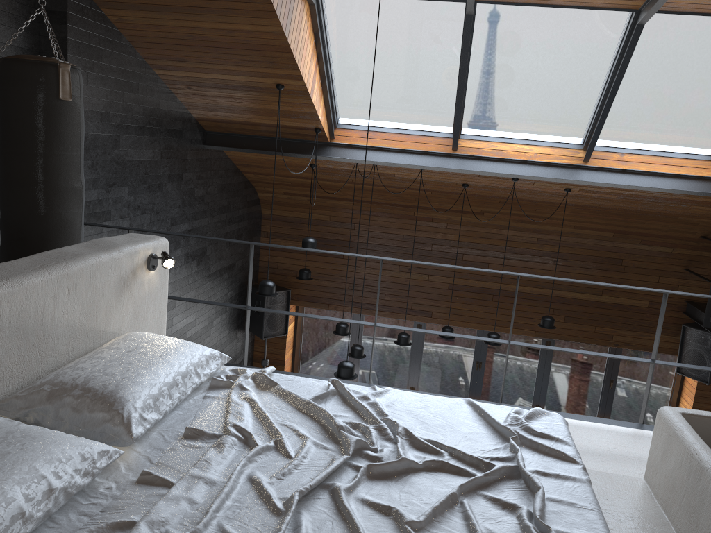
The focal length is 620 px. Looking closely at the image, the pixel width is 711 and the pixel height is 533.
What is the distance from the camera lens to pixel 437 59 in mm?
5652

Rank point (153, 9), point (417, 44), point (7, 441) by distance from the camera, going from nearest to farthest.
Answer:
point (7, 441) < point (153, 9) < point (417, 44)

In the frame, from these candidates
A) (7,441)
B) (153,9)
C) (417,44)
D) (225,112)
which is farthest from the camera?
(225,112)

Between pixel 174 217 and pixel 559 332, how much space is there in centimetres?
548

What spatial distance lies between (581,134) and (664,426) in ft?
13.2

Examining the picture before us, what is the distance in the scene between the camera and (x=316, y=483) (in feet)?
5.98

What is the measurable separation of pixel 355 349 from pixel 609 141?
136 inches

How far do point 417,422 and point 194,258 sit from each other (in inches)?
195

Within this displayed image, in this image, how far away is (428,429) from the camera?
7.58 ft

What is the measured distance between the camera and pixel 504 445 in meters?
2.22

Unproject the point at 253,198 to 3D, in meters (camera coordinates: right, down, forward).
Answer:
(-1.42, -0.94, 8.60)

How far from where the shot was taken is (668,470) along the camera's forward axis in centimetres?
268

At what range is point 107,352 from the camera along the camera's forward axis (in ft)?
7.63

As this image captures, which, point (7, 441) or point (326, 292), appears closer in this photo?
point (7, 441)

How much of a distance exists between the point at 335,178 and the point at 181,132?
2.17 metres

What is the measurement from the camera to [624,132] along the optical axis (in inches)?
237

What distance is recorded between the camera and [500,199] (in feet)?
24.8

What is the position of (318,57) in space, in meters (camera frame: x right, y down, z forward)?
(-0.34, -1.89, 5.59)

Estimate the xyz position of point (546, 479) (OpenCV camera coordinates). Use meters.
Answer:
(0.63, 0.70, 2.02)

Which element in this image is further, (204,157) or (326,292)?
(326,292)

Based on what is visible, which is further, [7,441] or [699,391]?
[699,391]

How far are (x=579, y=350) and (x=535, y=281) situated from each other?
4570mm

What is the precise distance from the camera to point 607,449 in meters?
3.69
